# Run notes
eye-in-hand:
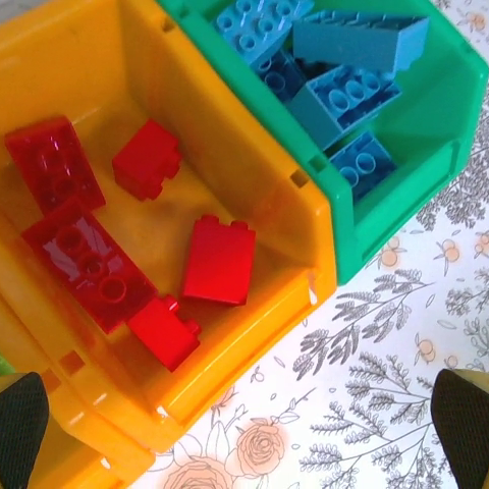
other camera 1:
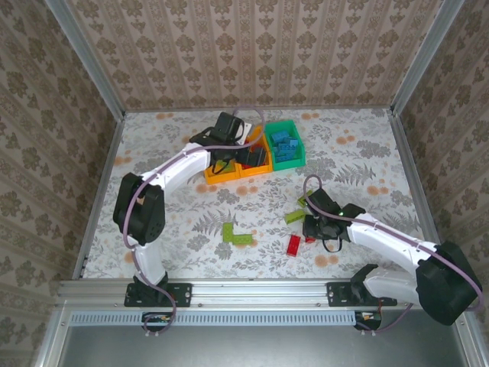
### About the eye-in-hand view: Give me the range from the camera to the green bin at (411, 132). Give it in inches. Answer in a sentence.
I'd say 9.8 inches.

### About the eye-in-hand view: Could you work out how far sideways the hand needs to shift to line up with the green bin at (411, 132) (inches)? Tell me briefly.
Looks like 4.4 inches right.

